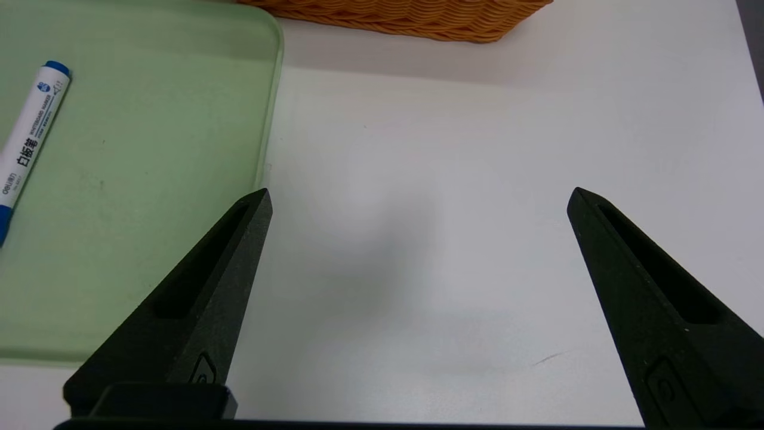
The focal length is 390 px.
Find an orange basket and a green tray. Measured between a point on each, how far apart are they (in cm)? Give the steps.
Orange basket: at (444, 20), depth ≈ 29.2 cm
Green tray: at (150, 160), depth ≈ 27.0 cm
Difference across the image ≈ 23.7 cm
Depth difference = 29.2 − 27.0 = 2.2 cm
Straight-line distance = √(difference across the image² + depth difference²) = √(23.7² + 2.2²) = 23.8 cm
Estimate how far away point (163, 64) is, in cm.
29.5
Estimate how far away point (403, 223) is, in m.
0.272
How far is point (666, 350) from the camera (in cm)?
7.3
